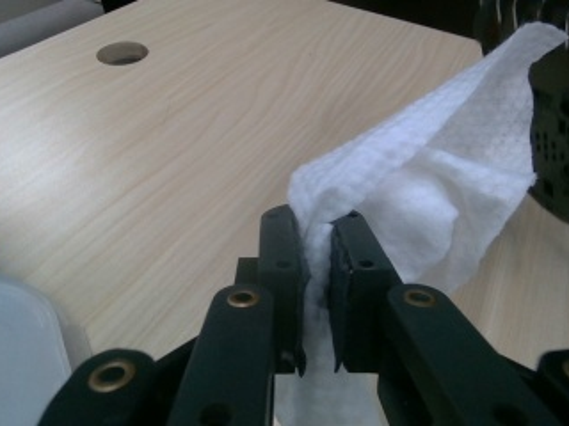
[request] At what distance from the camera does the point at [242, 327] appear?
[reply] 63 mm
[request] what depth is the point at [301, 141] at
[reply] 301 mm
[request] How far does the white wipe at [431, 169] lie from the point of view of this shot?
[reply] 124 mm
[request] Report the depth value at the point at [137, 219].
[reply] 239 mm
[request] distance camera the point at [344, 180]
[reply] 99 mm
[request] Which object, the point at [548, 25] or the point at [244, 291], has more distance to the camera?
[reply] The point at [548, 25]
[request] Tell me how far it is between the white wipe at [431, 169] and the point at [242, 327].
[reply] 88 mm
